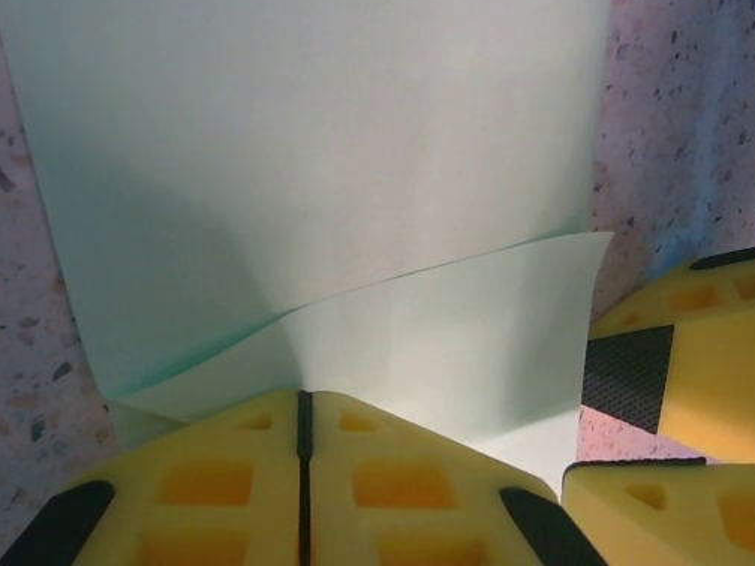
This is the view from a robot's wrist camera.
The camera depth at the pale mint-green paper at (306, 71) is 0.080 m.
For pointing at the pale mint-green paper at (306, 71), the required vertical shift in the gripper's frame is up.
